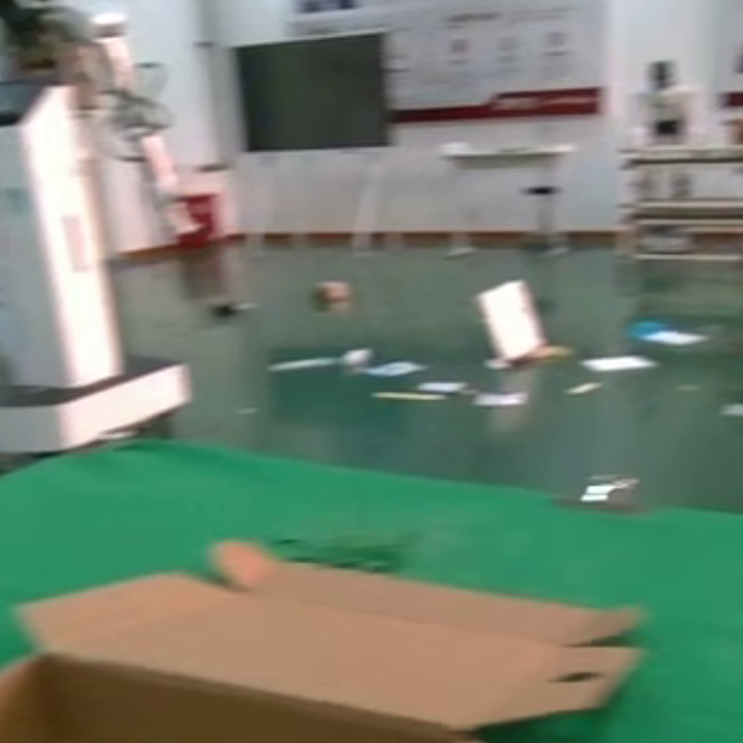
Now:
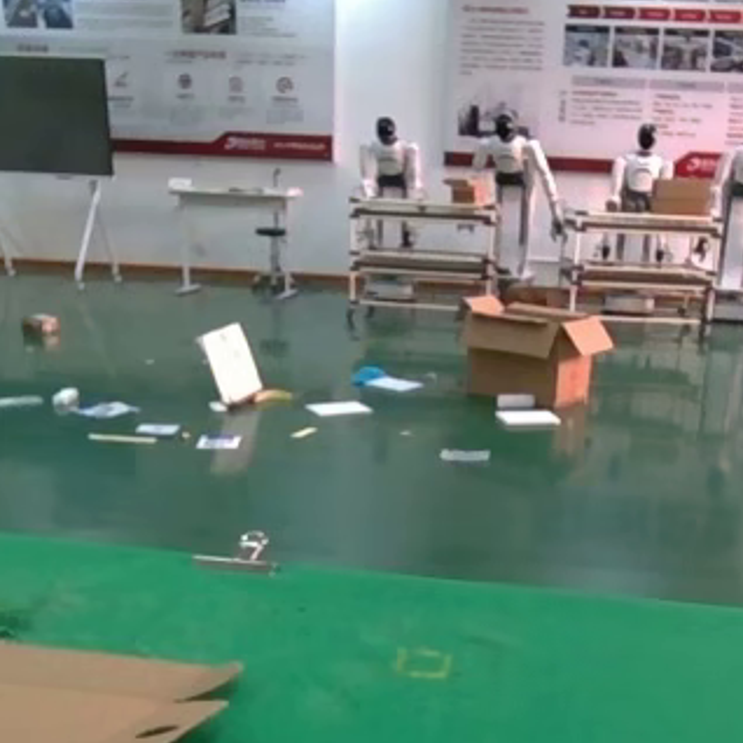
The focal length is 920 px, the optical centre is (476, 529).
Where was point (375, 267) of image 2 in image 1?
[649, 219]
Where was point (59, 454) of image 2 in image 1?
[350, 413]
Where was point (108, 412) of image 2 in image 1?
[393, 371]
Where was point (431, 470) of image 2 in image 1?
[717, 425]
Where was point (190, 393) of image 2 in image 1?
[468, 352]
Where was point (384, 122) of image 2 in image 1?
[659, 66]
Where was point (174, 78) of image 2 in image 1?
[449, 44]
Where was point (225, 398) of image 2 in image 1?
[506, 355]
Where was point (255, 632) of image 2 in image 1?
[638, 576]
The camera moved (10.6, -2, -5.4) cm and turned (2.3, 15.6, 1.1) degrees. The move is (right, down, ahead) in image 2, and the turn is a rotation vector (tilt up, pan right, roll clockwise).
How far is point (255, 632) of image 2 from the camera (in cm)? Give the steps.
Same point in image 1: (638, 576)
Lens distortion: small
Corrected for the turn = (638, 576) rotated by (-2.3, -15.6, -1.1) degrees = (387, 612)
Disparity in x = 387 − 255 = 132 px
Pixels from centre = 387 − 476 = -89 px
Depth = (focal length × move right − pixels from centre × move ahead) / disparity = (920 × 10.6 − (-89) × (-5.4)) / 132 = (9752 − 480.6) / 132 = 9271.4 / 132 = 70.2 cm
